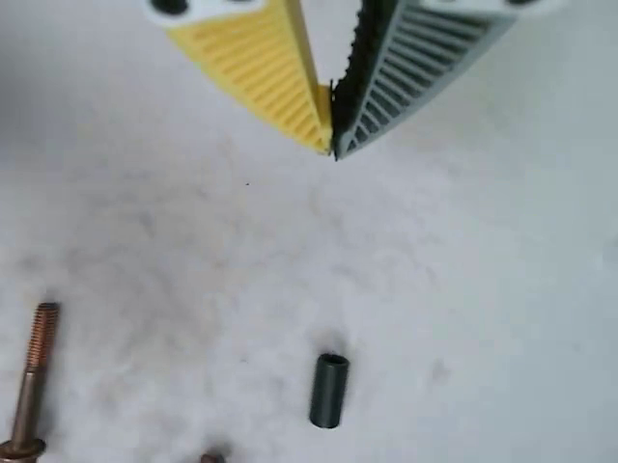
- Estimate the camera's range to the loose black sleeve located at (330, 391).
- roughly 22.4 cm
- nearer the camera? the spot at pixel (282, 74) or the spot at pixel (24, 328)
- the spot at pixel (282, 74)
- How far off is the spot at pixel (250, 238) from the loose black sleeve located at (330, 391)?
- roughly 8.9 cm
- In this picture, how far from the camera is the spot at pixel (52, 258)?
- roughly 19.8 cm
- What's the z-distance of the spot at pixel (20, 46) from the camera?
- roughly 18.7 cm
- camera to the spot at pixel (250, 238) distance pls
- roughly 22.0 cm
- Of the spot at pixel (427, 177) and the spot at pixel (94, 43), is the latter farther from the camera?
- no
